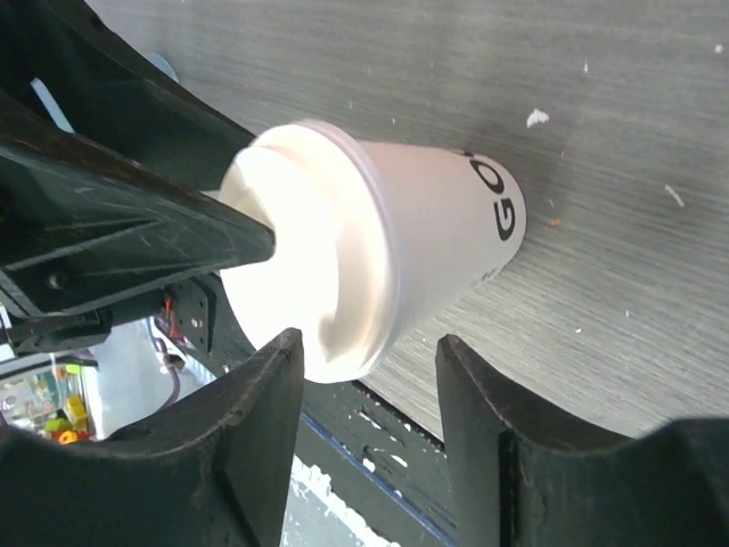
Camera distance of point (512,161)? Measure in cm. 22.6 cm
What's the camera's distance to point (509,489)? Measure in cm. 6.4 cm
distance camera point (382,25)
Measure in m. 0.262 m
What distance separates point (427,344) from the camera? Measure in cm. 28.8 cm
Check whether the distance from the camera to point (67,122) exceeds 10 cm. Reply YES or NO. YES
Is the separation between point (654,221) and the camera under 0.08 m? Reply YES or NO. NO
